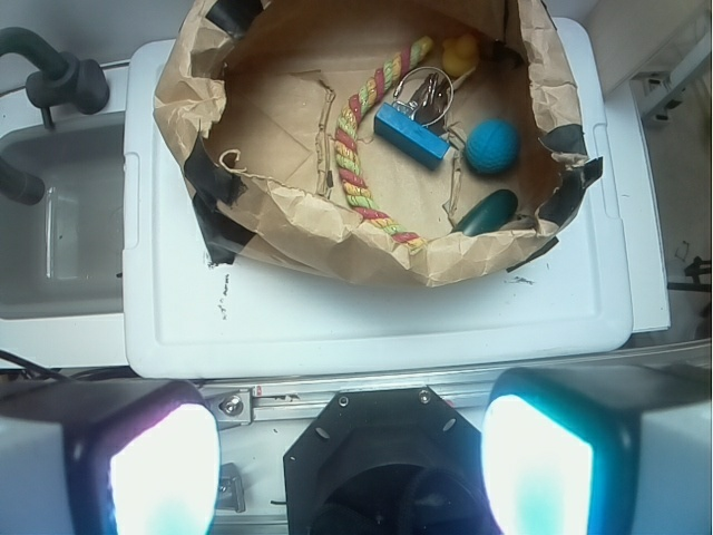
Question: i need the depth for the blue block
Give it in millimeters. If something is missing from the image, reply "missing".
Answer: 278

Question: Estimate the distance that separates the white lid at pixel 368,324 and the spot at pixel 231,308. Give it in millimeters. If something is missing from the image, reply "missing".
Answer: 111

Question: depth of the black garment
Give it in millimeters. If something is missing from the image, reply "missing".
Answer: missing

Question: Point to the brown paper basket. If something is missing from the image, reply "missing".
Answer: 291,216

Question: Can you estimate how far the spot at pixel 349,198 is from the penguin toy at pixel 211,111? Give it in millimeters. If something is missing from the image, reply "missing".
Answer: missing

